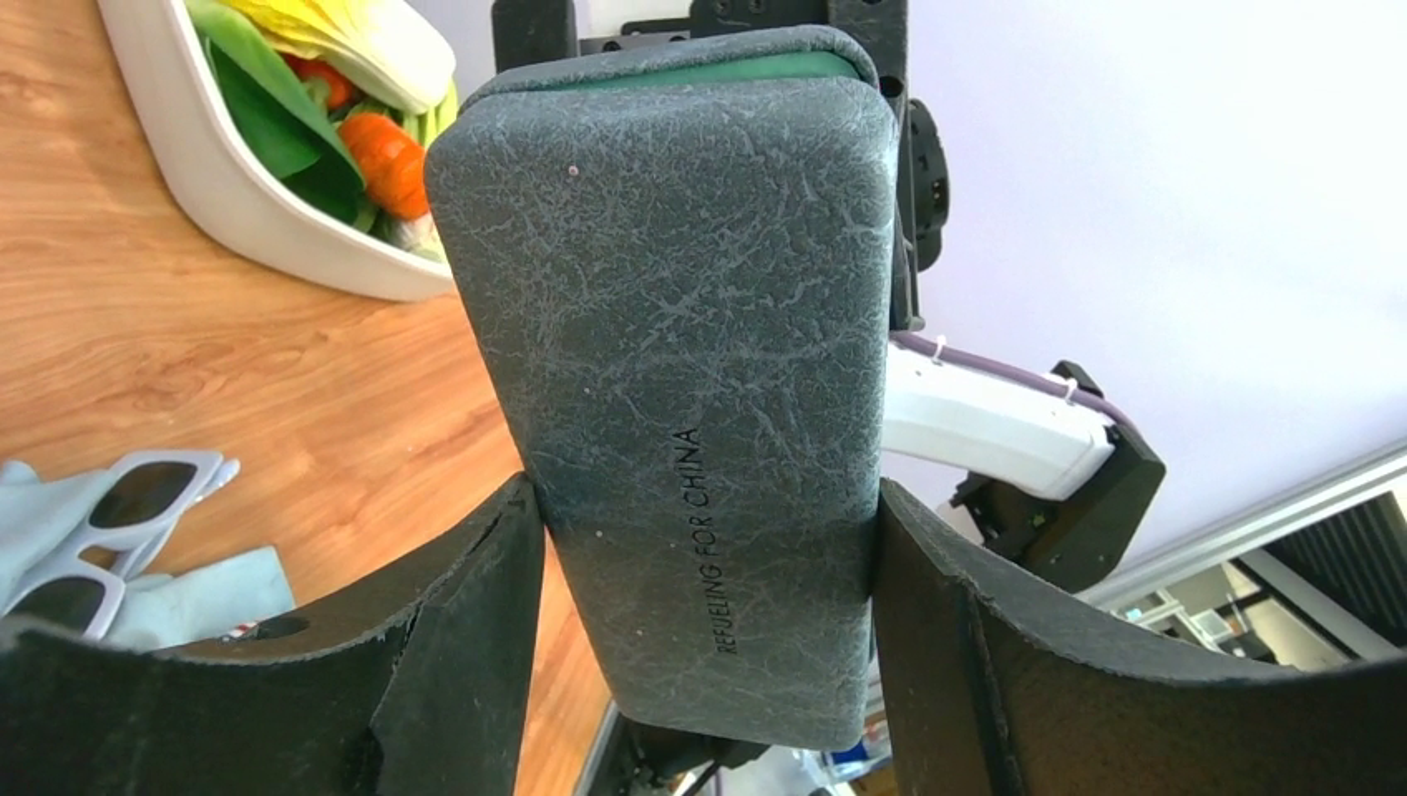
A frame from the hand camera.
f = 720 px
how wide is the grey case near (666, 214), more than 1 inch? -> Yes.
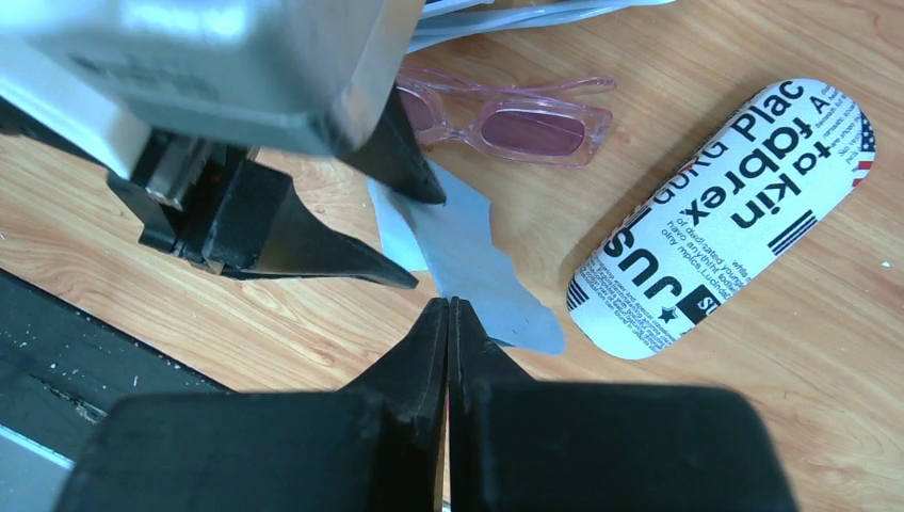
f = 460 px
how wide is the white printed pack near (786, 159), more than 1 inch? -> Yes.
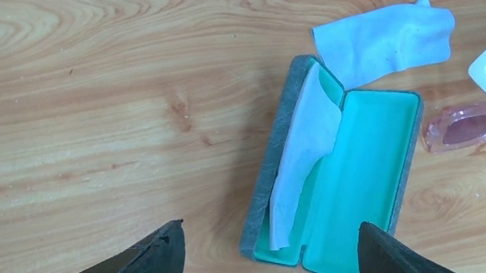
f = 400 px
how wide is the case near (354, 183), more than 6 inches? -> No.
